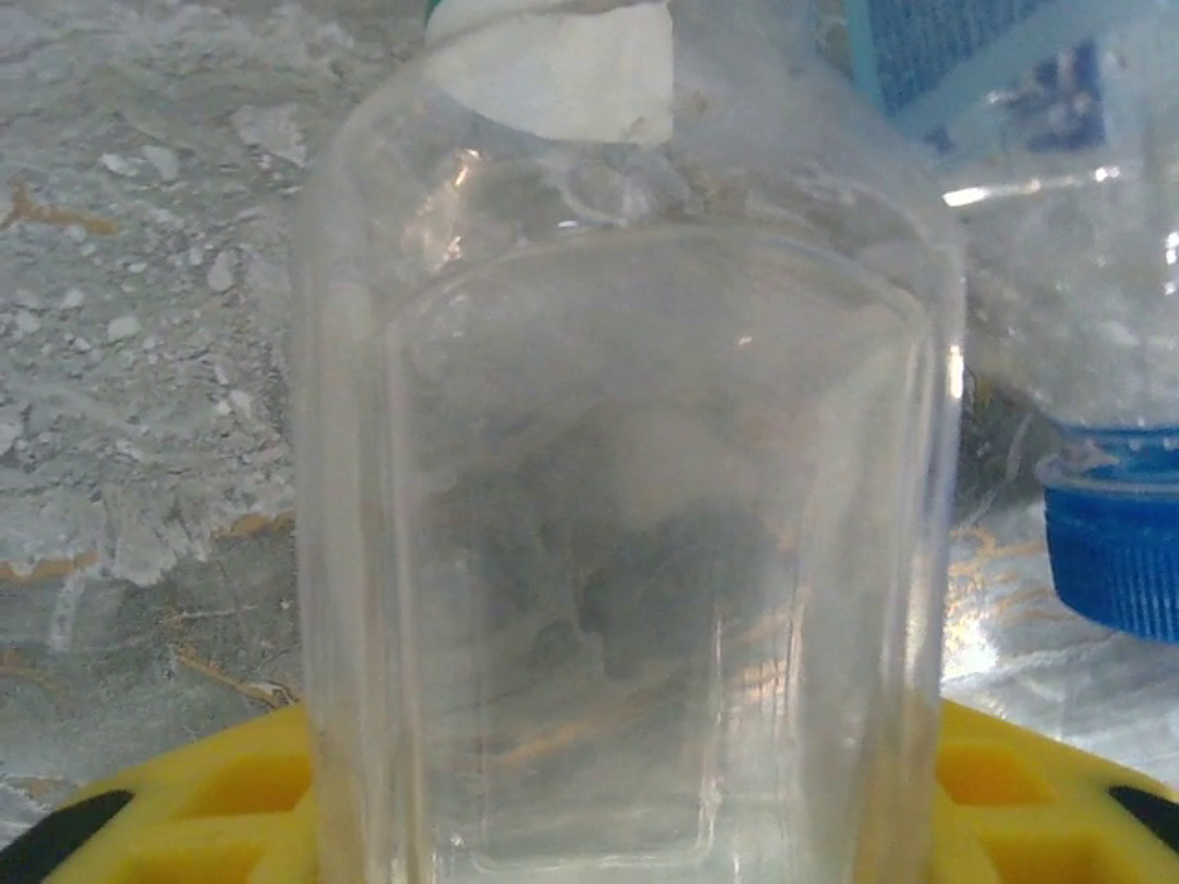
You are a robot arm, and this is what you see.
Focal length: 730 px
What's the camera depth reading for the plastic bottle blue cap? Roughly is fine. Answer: About 9 cm.
